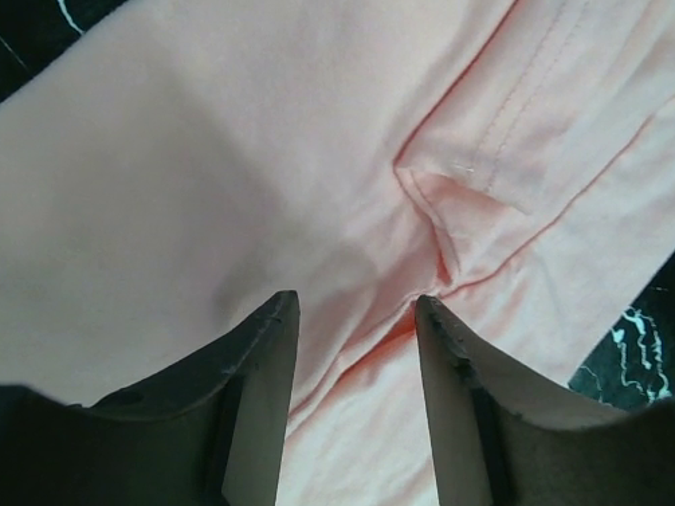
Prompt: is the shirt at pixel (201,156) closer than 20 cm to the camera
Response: Yes.

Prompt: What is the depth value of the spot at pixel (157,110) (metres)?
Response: The spot at pixel (157,110) sits about 0.129 m away.

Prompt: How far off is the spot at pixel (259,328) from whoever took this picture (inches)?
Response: Its depth is about 4.5 in.

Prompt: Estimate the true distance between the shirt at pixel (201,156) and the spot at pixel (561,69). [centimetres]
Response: Close to 10.7 cm.

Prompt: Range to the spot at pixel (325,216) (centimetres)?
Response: Its depth is about 15.4 cm.

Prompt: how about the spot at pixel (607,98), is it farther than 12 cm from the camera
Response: Yes.

